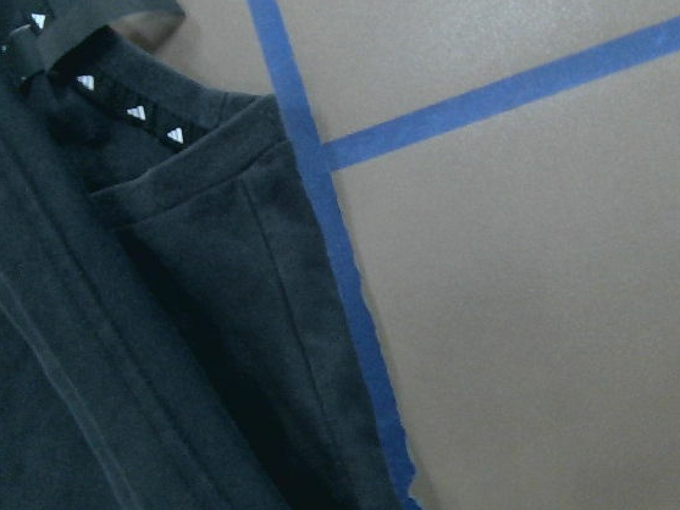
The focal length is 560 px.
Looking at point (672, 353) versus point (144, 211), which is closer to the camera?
point (672, 353)

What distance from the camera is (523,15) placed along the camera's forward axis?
0.17 metres

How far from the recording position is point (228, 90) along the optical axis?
19.1cm

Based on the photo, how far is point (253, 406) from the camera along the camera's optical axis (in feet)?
0.56

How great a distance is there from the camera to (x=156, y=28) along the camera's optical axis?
0.20 meters

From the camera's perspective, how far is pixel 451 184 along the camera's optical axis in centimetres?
17.2

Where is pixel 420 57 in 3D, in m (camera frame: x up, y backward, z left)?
(0.063, -0.180, -0.026)

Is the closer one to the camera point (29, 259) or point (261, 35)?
point (29, 259)

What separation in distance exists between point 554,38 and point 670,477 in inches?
5.08

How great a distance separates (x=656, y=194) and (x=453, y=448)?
9.2 centimetres

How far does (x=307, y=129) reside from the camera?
184 millimetres

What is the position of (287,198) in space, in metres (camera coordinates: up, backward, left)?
(0.017, -0.173, 0.016)

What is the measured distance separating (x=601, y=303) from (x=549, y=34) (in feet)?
0.27

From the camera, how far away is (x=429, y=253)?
6.69 inches

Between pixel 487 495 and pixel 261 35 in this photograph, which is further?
pixel 261 35

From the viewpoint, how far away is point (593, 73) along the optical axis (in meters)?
0.17

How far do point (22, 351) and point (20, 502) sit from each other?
0.159ft

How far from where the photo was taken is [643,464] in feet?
0.50

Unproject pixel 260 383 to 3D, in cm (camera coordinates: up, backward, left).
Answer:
(-3.9, -16.9, 2.4)

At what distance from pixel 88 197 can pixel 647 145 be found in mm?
171

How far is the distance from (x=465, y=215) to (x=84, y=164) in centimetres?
12.9
